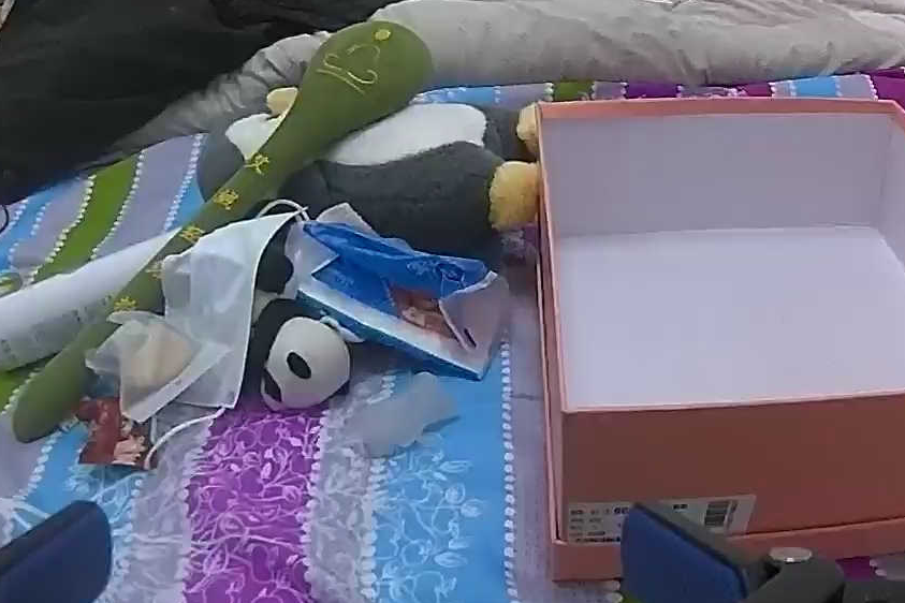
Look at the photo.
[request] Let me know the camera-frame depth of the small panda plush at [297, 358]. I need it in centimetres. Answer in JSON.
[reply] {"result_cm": 49.5}
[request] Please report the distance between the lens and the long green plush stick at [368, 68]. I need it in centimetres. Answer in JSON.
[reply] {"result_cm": 61.7}
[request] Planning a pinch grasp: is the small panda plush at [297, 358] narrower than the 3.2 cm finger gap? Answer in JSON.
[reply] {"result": false}
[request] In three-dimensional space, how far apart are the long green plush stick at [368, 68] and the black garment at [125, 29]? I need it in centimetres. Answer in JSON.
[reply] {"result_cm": 33.8}
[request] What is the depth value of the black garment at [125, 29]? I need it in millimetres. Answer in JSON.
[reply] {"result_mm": 798}
